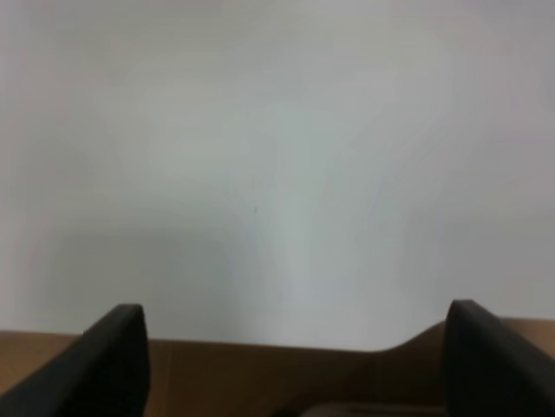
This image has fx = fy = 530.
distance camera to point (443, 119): 0.331 m.
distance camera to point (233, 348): 0.308 m.
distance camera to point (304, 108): 0.335 m.
